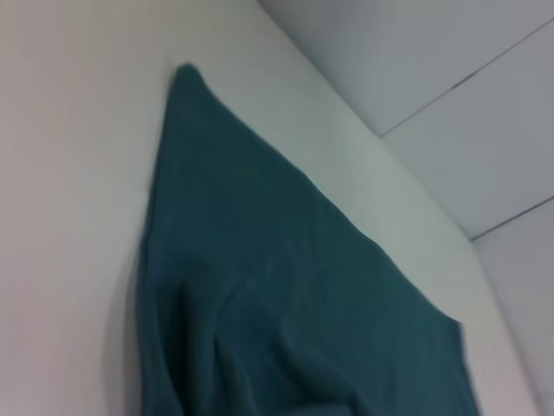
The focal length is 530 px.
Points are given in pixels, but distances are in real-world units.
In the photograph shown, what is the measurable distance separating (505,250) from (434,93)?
399 mm

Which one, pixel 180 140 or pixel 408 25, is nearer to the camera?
pixel 180 140

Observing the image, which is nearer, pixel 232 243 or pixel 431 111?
pixel 232 243

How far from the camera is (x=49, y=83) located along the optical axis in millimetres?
327

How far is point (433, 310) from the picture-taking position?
2.275 feet

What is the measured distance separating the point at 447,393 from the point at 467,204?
1.935 ft

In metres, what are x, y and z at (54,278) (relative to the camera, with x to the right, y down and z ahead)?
(-0.103, 0.032, 0.252)

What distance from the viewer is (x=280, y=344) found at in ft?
1.21

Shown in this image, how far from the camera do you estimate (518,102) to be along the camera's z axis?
93.1cm

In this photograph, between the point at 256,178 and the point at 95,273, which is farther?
the point at 256,178

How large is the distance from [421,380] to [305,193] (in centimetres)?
22.4

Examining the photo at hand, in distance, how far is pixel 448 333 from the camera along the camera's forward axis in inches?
27.15

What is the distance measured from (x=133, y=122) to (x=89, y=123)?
1.70 inches

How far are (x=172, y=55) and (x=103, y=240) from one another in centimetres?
24.9

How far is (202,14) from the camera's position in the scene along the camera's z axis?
23.63 inches

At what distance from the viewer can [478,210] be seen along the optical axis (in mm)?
1103

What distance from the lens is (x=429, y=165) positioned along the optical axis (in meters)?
1.02

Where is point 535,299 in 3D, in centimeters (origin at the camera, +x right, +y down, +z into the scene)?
(50.2, 16.7, 101.3)

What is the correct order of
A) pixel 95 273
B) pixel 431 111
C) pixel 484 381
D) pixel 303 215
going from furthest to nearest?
pixel 431 111 > pixel 484 381 > pixel 303 215 > pixel 95 273

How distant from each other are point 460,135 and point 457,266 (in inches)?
9.47

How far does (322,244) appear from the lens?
519 millimetres

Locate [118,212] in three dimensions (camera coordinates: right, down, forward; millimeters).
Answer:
(-90, 1, 311)

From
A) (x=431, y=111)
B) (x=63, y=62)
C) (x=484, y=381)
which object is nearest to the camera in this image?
(x=63, y=62)
